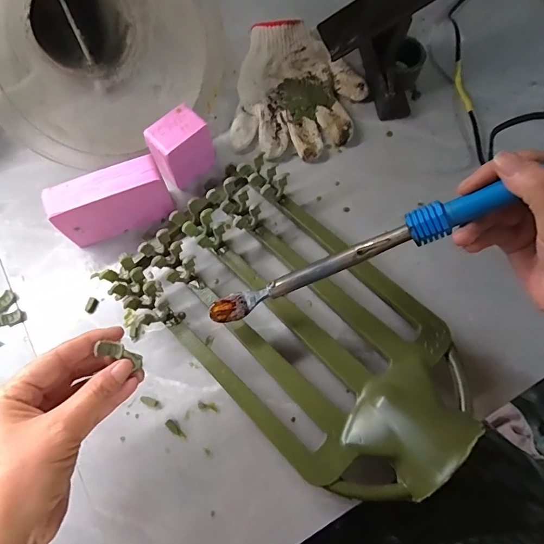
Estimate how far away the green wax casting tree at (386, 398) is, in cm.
36.6
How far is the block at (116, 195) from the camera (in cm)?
40.9
